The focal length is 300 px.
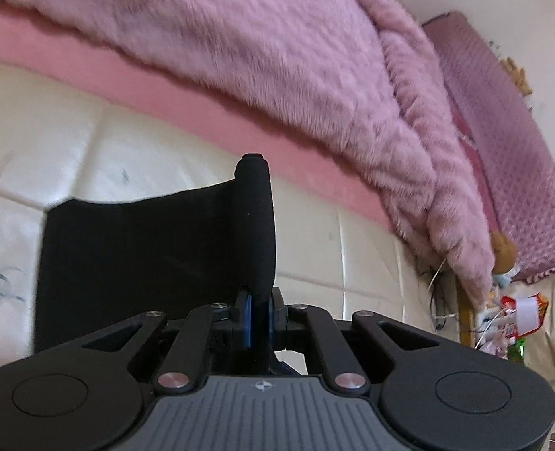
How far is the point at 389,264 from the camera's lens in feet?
1.817

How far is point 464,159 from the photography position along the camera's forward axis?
0.594 meters

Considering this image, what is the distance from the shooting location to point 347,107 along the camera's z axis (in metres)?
0.452

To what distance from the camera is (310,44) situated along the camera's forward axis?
1.537 ft

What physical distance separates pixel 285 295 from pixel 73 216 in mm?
266

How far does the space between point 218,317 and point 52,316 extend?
20.6 centimetres

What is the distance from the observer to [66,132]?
0.254 meters

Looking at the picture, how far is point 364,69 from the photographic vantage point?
0.696 m

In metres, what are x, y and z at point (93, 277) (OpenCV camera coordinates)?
(-0.166, 0.048, 0.232)

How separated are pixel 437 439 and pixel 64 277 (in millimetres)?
282

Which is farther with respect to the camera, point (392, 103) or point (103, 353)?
point (392, 103)

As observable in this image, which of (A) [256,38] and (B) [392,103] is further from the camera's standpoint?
(B) [392,103]

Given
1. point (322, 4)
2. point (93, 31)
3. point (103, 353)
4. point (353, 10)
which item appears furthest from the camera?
point (353, 10)

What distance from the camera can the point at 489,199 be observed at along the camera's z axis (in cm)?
115.6

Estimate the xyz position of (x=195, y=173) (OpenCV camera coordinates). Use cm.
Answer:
(-9.9, -6.2, 34.9)

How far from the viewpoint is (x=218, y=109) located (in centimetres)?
39.2

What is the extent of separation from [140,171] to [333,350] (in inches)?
11.77

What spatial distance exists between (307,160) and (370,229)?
181 mm

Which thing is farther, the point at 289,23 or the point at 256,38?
the point at 289,23

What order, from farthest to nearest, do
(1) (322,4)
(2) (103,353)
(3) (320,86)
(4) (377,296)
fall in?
(1) (322,4), (4) (377,296), (3) (320,86), (2) (103,353)

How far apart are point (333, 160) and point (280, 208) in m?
0.167

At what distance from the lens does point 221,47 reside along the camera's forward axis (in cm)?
33.5

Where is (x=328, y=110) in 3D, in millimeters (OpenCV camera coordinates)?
(81, -178, 438)
